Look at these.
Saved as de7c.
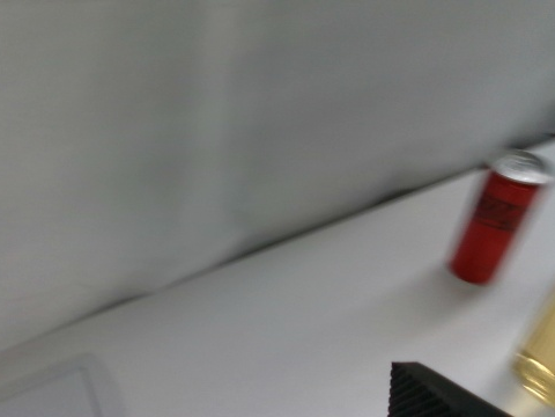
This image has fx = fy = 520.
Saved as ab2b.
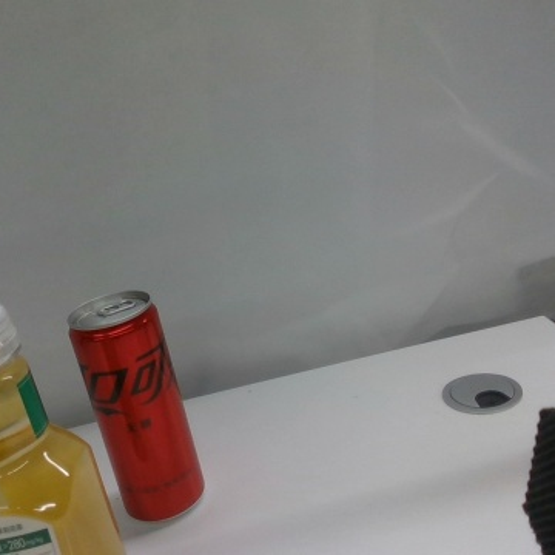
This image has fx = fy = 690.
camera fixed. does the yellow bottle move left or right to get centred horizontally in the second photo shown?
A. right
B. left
A.

